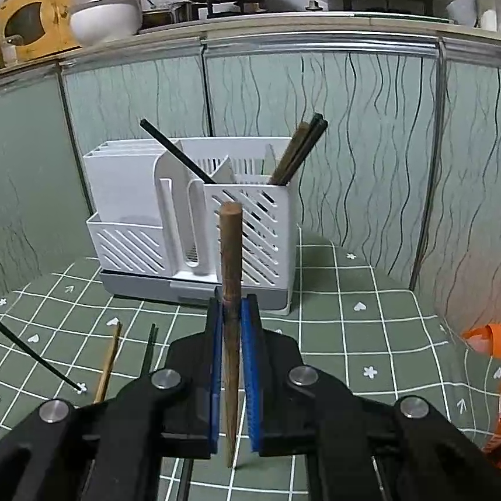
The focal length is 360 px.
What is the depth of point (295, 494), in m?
0.220
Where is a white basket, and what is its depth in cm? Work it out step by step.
Location: (155, 225)
Opposite edges: (190, 138), (190, 281)
Span in pixels = 281 − 138 = 143 px
True span ≈ 16.7 cm
Distance from the camera = focal length × true span ÷ span in pixels = 360 × 16.7 ÷ 143 = 42.0 cm
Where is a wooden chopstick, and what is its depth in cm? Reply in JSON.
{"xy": [115, 336], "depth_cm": 38.2}
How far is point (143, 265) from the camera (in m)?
0.417
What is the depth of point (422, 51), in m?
0.480
